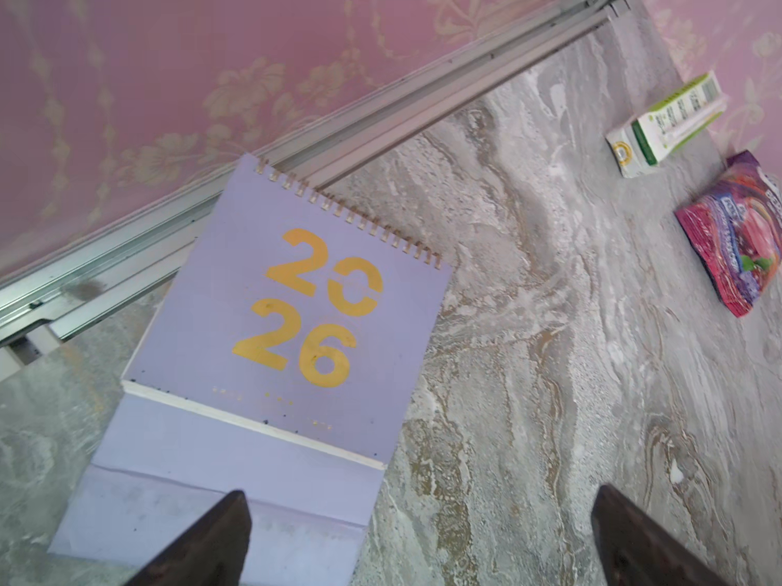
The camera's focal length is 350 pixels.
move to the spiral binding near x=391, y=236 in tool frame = 0.9 inches left, 0.8 inches up, 6.8 inches forward
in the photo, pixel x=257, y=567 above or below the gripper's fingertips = Below
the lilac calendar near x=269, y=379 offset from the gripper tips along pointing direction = 3.9 inches
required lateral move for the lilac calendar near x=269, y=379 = Left
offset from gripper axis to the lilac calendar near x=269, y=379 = 3.5 inches left, 1.5 inches down
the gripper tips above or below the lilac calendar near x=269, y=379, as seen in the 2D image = Below
